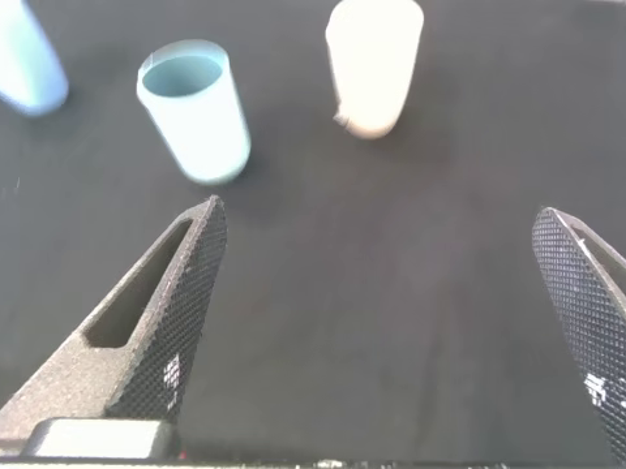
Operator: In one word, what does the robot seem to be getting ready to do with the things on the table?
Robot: Grasping
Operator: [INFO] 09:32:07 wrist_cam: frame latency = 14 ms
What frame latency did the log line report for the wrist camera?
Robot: The log reported a frame latency of 14 ms.
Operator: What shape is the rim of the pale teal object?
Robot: Round
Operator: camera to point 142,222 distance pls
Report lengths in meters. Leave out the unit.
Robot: 0.402
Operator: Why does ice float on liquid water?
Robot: Ice floats because it is less dense than liquid water.
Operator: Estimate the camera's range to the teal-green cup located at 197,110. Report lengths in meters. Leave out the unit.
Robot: 0.335
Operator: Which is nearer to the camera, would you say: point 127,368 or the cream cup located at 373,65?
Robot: point 127,368
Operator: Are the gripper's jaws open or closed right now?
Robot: Wide open
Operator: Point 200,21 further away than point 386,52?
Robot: Yes.
